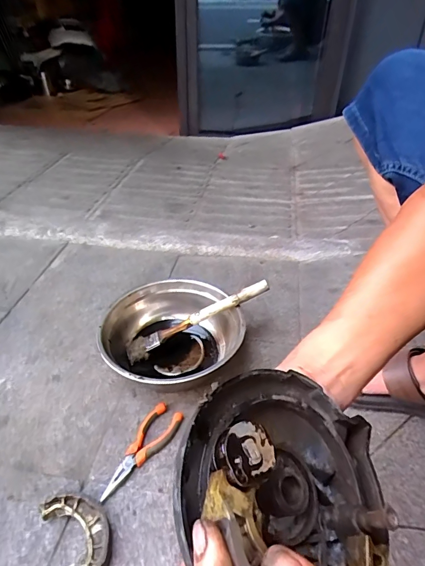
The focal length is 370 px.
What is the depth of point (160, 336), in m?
0.673
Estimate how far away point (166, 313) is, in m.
0.622
